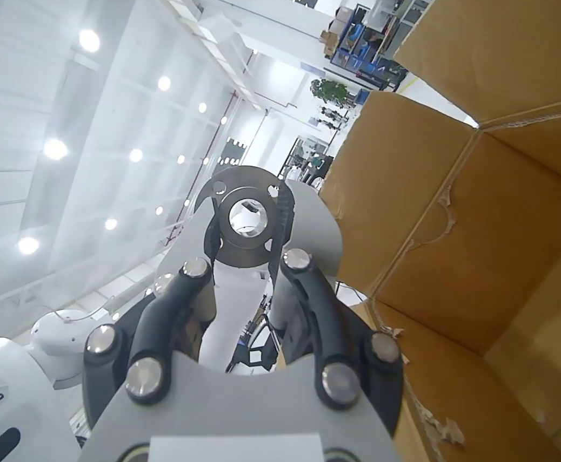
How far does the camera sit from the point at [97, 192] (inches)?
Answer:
163.5 in.
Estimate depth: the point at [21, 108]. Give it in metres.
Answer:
2.376 m.
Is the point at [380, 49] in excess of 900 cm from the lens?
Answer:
Nope.
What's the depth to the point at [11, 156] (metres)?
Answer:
2.545 m.
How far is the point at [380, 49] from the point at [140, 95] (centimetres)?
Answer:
431.1 cm.
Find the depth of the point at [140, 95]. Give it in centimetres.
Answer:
395.3 cm.
